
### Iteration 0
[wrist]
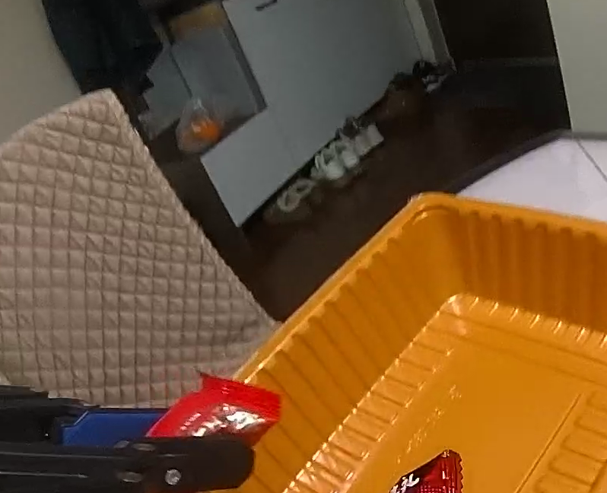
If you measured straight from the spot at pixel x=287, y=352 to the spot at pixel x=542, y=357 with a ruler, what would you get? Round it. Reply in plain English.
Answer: Straight line: 15 centimeters.
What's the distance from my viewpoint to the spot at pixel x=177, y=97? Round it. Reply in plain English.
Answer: That's 228 centimeters.
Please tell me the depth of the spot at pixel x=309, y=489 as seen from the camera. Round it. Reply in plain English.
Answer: I'd estimate 31 centimeters.
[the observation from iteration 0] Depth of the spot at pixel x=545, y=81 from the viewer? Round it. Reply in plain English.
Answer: About 252 centimeters.

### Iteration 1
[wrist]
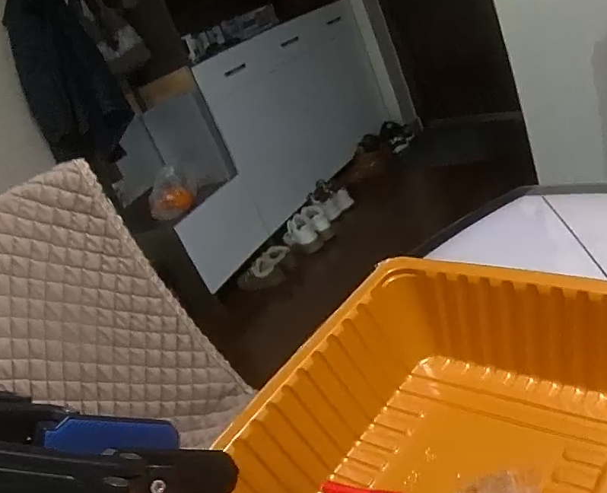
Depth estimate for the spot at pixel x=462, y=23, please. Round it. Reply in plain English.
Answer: I'd estimate 275 centimeters.
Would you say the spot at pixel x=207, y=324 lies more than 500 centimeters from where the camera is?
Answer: No.
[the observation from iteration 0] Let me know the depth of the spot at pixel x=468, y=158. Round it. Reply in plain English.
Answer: Roughly 215 centimeters from the viewpoint.
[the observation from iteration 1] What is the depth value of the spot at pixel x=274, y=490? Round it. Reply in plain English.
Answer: I'd say 31 centimeters.

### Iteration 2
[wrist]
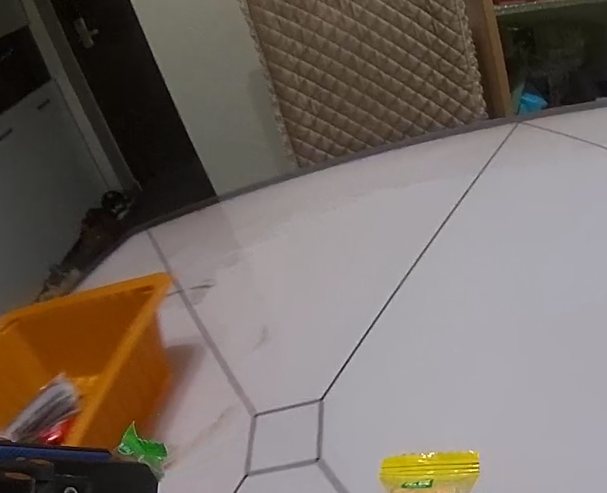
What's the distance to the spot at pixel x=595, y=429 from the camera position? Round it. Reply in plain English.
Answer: I'd say 24 centimeters.
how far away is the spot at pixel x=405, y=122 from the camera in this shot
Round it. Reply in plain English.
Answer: It's 116 centimeters away.

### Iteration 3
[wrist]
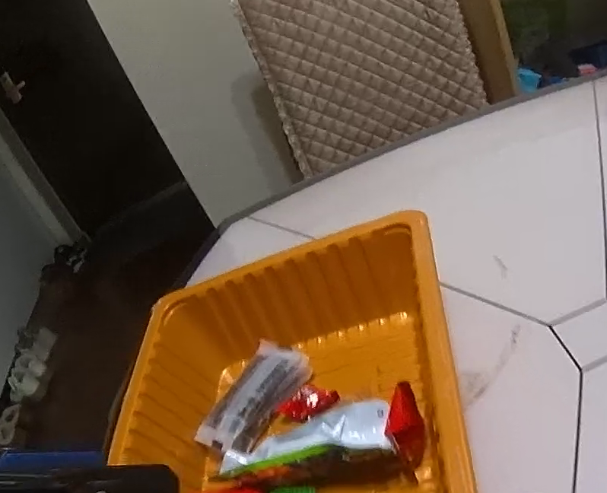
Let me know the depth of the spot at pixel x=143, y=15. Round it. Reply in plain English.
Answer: It's about 126 centimeters away.
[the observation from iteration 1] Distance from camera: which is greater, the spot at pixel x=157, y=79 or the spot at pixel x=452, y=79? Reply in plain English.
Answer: The spot at pixel x=452, y=79 is deeper.
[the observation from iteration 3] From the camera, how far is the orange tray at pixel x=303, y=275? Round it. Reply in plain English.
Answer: Depth: 40 centimeters.
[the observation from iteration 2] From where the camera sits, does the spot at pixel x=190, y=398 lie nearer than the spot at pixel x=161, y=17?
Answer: Yes.
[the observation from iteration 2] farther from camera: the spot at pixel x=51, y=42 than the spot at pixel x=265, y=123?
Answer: Yes.
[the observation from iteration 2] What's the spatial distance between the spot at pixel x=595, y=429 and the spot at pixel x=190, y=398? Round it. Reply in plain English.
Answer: About 26 centimeters.
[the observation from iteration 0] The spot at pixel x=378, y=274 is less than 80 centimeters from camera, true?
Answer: Yes.
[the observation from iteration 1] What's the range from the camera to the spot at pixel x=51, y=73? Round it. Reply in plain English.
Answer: 188 centimeters from the camera.
